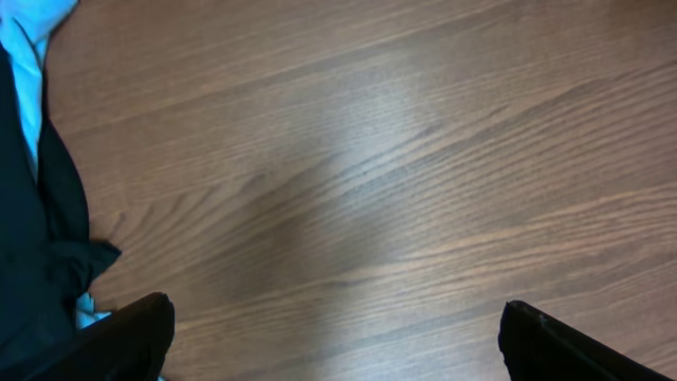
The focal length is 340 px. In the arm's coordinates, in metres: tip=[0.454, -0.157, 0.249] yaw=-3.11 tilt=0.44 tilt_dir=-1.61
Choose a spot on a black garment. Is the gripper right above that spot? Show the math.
Black garment: pixel (53, 262)
Going straight down, the gripper lands at: (330, 221)
Gap right in the image ≈ -0.255 m
Gap up in the image ≈ -0.038 m
Image right, in the arm's axes = (cos(yaw), sin(yaw)) = (cos(-3.11), sin(-3.11)) = (-1.000, -0.032)
Image up, in the arm's axes = (-sin(yaw), cos(yaw)) = (0.032, -1.000)
Move = gap right · image right + gap up · image up = -0.255 · (-1.000, -0.032) + (-0.038) · (0.032, -1.000) = (0.254, 0.046) m
Target = tip + move = (0.454, -0.157) + (0.254, 0.046) = (0.708, -0.111) m
Distance to move = √(0.254² + 0.046²) = 0.258 m
Lined up (within 0.02 m)? 0.258 ≥ 0.02, so no
